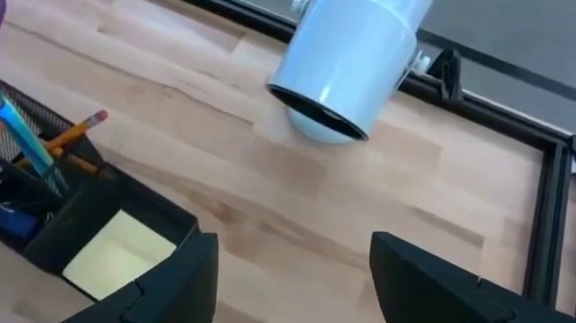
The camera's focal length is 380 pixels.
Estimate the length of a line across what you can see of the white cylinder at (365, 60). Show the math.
True size ≈ 12.8 cm
Endpoints: (287, 50), (428, 69)
Size in the image = √((428 - 287)² + (69 - 50)²) = 142 px
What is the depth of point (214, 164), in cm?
40.3
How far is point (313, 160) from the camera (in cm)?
41.3
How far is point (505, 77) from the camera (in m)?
1.67
